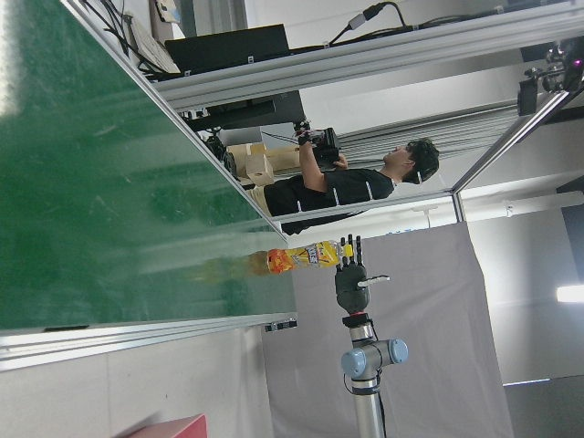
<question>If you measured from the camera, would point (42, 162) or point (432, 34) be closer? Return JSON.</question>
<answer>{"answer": "point (42, 162)"}</answer>
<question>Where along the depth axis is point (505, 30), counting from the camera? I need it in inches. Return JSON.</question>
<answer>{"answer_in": 26.5}</answer>
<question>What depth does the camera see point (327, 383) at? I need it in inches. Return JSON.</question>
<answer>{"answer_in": 67.4}</answer>
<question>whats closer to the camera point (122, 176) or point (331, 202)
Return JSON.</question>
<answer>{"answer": "point (122, 176)"}</answer>
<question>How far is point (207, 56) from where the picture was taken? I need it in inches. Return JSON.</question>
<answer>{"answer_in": 44.7}</answer>
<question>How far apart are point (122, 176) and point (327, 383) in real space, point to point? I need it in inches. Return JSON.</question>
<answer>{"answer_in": 60.6}</answer>
